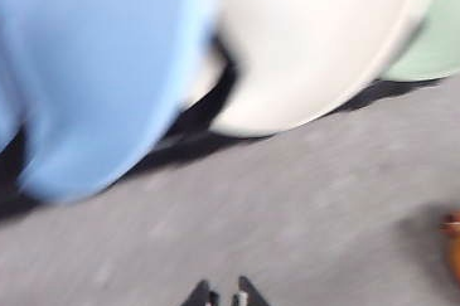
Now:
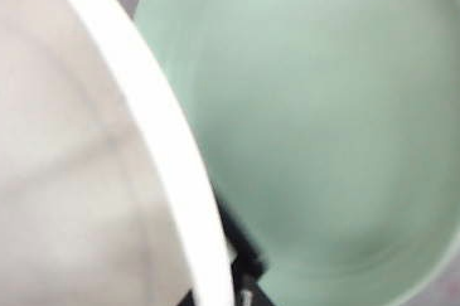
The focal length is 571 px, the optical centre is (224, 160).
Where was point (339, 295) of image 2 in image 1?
[454, 57]
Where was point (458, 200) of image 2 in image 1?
out of view
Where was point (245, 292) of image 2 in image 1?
on the gripper
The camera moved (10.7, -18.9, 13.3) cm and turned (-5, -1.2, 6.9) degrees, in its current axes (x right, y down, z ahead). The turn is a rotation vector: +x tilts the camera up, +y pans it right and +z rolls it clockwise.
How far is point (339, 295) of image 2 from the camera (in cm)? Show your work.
In image 1: (454, 57)
Lens distortion: small
Without the rotation = (454, 57) rotated by (5, 1.2, -6.9) degrees = (456, -25)
Disparity in y = -25 − 295 = -320 px
Pixels from centre = -25 − 160 = -185 px
Depth = (focal length × move down − pixels from centre × move ahead) ÷ disparity = (571 × (-18.9) − (-185) × 13.3) ÷ (-320) = (-10791.9 − (-2460.5)) ÷ (-320) = -8331.4 ÷ (-320) = 26.0 cm
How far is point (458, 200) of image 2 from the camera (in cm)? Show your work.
In image 1: out of view, so can't triangulate
Depth ≈ 22.5 cm
